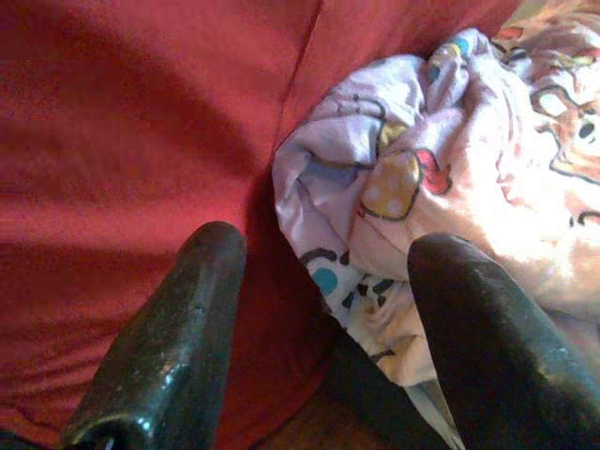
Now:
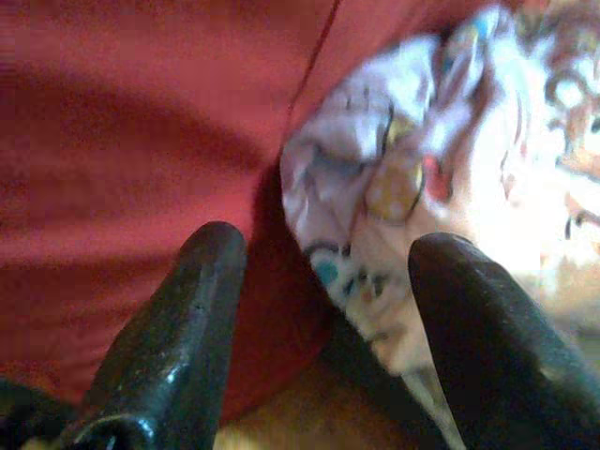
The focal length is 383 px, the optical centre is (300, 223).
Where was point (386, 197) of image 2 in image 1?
[384, 196]
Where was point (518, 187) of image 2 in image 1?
[517, 185]
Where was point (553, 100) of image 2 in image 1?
[539, 110]
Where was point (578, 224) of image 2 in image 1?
[581, 223]
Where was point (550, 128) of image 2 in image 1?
[540, 133]
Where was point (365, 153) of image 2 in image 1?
[358, 155]
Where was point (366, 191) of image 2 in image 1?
[361, 195]
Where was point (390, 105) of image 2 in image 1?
[381, 109]
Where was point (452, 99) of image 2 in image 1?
[441, 105]
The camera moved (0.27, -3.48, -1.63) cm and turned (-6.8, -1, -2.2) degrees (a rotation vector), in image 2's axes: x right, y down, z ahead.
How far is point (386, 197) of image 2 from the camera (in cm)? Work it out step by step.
Same point in image 1: (384, 196)
Lens distortion: small
With the camera's turn undone = (384, 196) rotated by (6.8, 1, 2.2) degrees = (394, 153)
Disparity in y = 153 - 197 = -44 px
Pixels from centre = 153 - 223 = -70 px
Depth = (focal length × move down - pixels from centre × move ahead) / disparity = (383 × (-3.48) - (-70) × (-1.63)) / (-44) = (-1332.84 - 114.1) / (-44) = -1446.94 / (-44) = 32.9 cm
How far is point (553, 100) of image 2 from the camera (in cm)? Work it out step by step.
Same point in image 1: (539, 110)
Lens distortion: small
With the camera's turn undone = (539, 110) rotated by (6.8, 1, 2.2) degrees = (564, 67)
Disparity in y = 67 - 100 = -33 px
Pixels from centre = 67 - 223 = -156 px
Depth = (focal length × move down - pixels from centre × move ahead) / disparity = (383 × (-3.48) - (-156) × (-1.63)) / (-33) = (-1332.84 - 254.28) / (-33) = -1587.12 / (-33) = 48.1 cm
